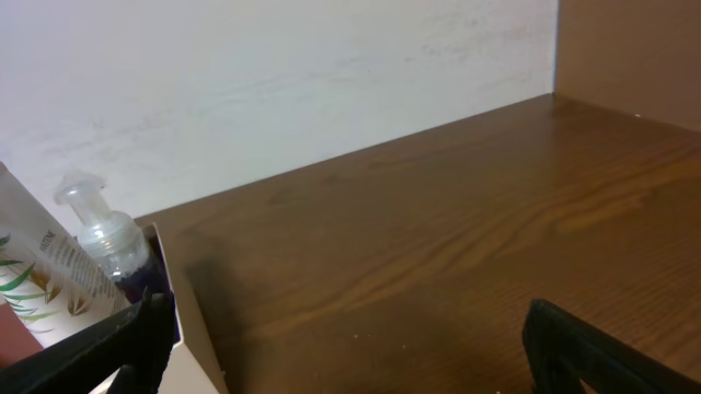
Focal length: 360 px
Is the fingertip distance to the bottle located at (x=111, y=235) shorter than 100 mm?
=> no
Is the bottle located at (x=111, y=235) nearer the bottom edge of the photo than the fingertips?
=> no
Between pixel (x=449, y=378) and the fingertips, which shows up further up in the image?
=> the fingertips
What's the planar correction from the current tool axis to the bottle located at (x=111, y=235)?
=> 192 mm left, then 77 mm down
